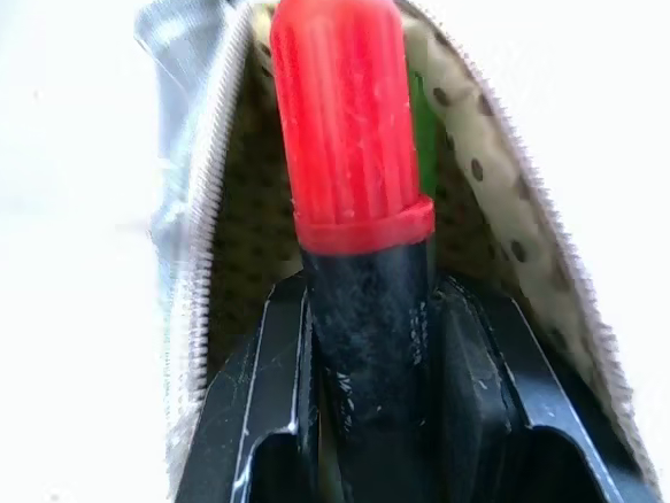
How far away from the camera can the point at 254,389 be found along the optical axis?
0.205 ft

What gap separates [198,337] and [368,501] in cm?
4.1

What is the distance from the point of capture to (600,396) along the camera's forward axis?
0.06m

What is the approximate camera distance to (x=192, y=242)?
8.4 centimetres

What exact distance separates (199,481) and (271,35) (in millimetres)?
61

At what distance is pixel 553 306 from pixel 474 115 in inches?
1.32

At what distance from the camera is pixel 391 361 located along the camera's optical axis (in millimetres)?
70

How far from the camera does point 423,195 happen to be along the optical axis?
7.2 cm

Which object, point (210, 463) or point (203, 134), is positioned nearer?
point (210, 463)

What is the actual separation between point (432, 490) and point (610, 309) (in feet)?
0.14

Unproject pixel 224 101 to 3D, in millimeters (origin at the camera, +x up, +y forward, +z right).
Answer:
(29, 88, -22)

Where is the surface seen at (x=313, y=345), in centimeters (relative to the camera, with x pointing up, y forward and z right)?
(-1.5, 7.1, -0.3)

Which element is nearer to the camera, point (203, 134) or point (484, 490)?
point (484, 490)

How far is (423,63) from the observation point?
7.9 centimetres

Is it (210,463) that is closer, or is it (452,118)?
(210,463)

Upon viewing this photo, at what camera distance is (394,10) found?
0.212ft

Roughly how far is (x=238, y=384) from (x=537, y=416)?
3.9cm

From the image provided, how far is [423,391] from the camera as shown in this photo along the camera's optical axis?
73mm

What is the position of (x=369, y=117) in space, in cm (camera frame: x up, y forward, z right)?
(1.9, 6.4, 0.5)

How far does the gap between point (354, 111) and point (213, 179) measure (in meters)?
0.04

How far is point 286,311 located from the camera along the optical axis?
2.98 inches
